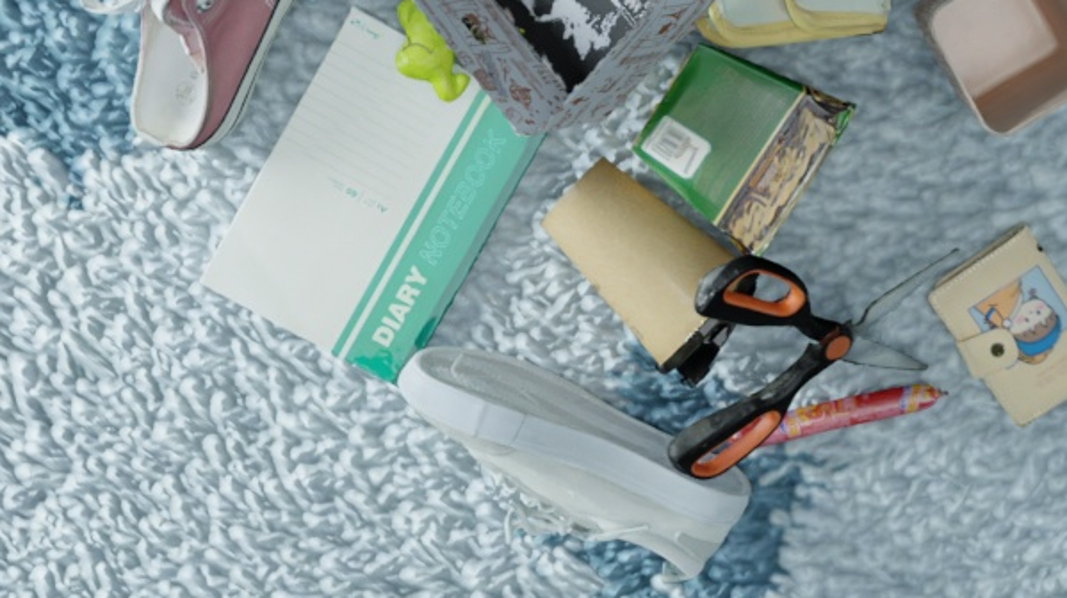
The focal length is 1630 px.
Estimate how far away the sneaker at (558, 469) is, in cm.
106.1
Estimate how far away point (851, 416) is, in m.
1.085
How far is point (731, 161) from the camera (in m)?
0.966
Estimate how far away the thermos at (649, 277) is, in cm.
104.2
